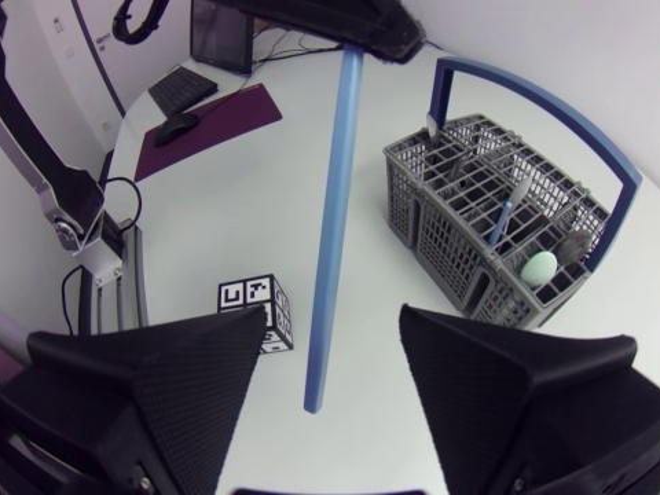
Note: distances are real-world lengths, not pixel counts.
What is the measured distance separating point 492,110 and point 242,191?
19.91 inches

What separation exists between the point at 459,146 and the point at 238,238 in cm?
30.5

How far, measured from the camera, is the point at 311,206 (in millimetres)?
434

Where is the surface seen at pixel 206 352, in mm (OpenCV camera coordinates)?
(-29, 25, 68)

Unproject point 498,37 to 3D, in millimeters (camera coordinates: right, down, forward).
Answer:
(423, -523, 570)

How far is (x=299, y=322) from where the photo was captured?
0.33 m

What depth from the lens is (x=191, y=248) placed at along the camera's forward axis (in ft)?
1.39

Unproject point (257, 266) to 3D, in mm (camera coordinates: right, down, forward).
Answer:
(-91, 24, 388)

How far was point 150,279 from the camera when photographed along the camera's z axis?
402 millimetres

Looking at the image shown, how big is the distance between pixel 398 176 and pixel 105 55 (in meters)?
2.73

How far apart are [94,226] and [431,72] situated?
30.43 inches

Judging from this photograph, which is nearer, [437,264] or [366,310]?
[437,264]

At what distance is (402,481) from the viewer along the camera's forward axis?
0.22m

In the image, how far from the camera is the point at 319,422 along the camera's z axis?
26.6cm

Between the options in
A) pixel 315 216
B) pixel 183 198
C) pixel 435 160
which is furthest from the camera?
pixel 183 198

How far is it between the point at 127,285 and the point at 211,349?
1.226 ft

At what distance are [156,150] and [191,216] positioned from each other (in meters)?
0.30

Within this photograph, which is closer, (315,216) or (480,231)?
(480,231)

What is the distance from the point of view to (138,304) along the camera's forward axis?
1.151 feet

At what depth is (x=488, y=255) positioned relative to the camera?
8.19 inches

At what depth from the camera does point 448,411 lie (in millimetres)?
76

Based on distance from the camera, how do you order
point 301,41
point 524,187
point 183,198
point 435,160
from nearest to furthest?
point 524,187 → point 435,160 → point 183,198 → point 301,41

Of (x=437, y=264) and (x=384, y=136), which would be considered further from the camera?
(x=384, y=136)
